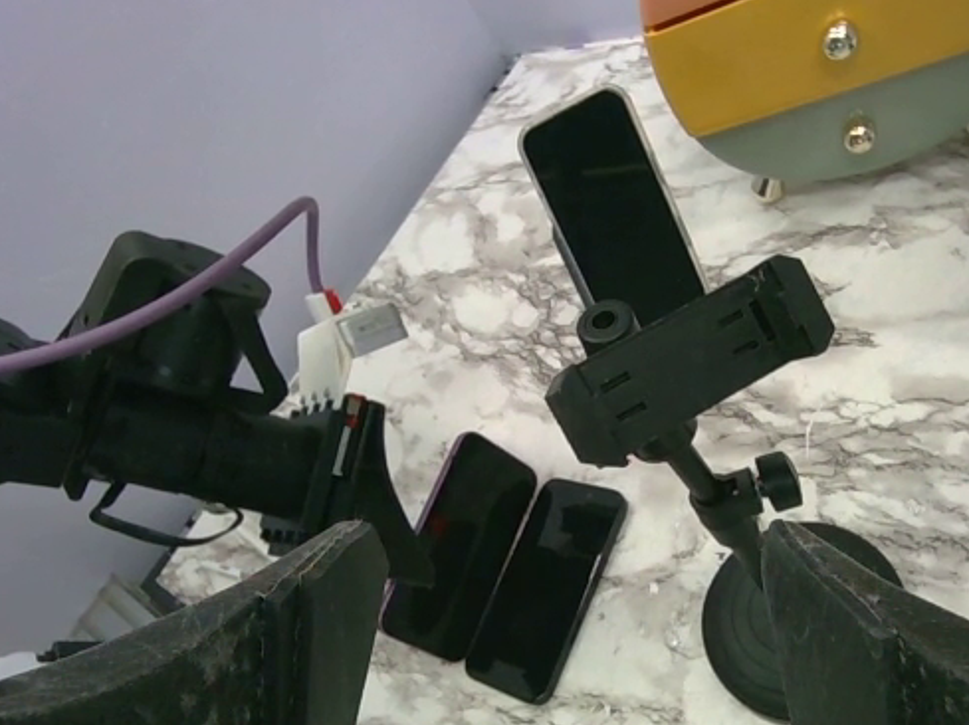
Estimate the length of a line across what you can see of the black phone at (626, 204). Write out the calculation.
Physical size ≈ 7.6 cm
Endpoints: (555, 236), (666, 188)
Size in pixels = √((666 − 555)² + (236 − 188)²) = 121 px
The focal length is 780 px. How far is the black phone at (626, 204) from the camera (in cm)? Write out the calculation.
Depth = focal length × physical size / size in pixels = 780 × 7.6 / 121 = 49.0 cm
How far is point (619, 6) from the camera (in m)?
0.817
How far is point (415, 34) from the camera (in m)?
0.871
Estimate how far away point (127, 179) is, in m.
0.682
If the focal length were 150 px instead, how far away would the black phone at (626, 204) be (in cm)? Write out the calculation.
Depth = focal length × physical size / size in pixels = 150 × 7.6 / 121 = 9.4 cm
